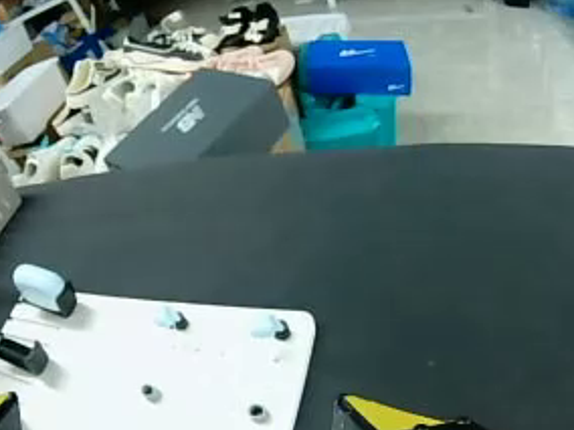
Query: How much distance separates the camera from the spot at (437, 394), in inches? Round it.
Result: About 9in from the camera.
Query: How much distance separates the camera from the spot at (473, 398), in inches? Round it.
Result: About 9in from the camera.
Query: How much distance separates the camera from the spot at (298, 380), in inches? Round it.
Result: About 10in from the camera.
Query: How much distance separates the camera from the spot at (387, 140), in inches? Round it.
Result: About 51in from the camera.
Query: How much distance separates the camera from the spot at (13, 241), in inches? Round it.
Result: About 18in from the camera.
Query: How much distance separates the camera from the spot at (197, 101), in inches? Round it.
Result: About 33in from the camera.
